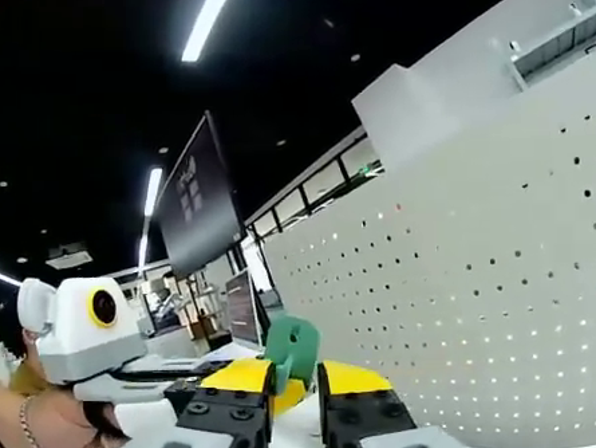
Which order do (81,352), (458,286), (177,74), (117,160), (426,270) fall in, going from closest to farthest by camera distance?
(81,352), (458,286), (426,270), (177,74), (117,160)

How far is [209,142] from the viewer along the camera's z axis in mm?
695

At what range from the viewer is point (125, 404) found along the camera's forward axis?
98 millimetres

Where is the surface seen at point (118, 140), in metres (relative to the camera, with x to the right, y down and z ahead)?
(-1.869, -0.887, 2.439)

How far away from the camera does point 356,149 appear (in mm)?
3920

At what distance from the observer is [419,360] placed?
283 mm

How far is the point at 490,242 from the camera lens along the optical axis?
20.5cm

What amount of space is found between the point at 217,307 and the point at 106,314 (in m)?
4.72

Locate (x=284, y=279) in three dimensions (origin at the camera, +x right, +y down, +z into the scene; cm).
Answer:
(-2.3, 9.5, 47.8)

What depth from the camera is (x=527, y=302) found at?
0.18 metres

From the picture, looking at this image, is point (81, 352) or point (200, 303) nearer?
point (81, 352)

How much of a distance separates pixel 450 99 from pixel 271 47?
5.747ft

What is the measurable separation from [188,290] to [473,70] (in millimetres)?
5037

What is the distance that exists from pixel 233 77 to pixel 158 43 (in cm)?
83.5

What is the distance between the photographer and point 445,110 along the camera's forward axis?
7.690 feet

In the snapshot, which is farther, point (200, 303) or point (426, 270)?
point (200, 303)

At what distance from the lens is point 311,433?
1.399 ft

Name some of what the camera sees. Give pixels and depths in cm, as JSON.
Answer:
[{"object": "mounting plate", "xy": [517, 289], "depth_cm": 18.7}, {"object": "green hook assembly", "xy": [291, 346], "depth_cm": 12.5}]
